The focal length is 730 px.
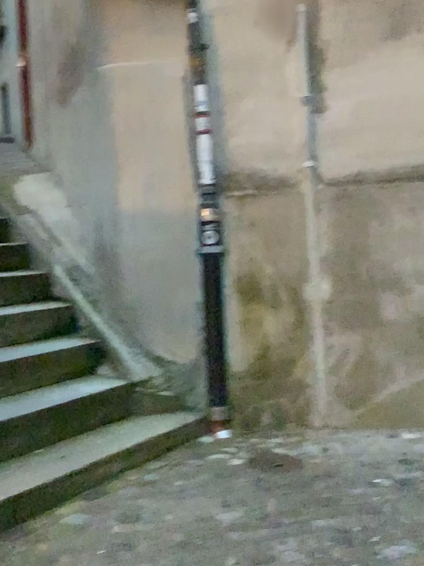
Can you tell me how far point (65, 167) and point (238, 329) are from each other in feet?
5.50

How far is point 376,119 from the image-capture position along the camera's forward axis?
3999 mm

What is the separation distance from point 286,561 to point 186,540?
377mm

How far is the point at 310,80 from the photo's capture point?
4014mm

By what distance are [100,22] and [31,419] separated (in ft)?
7.21

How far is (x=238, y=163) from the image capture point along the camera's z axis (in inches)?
158

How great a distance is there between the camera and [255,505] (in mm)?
2934

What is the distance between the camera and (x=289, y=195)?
13.0 feet

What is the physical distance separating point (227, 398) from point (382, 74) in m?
1.98

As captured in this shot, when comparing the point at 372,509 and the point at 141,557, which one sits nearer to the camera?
the point at 141,557

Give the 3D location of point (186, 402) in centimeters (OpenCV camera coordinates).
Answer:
(-13, 63, 393)

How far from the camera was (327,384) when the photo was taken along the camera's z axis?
3.90 m

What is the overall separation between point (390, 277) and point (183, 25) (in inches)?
71.2

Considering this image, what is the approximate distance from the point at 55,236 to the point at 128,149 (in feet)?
3.31

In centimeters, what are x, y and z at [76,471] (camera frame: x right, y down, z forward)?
(-57, 79, 318)

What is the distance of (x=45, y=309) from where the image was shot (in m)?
4.36

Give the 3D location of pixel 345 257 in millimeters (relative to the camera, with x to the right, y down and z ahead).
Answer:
(717, -139, 3939)

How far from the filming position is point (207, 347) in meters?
3.92

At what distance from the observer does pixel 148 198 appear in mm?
4003
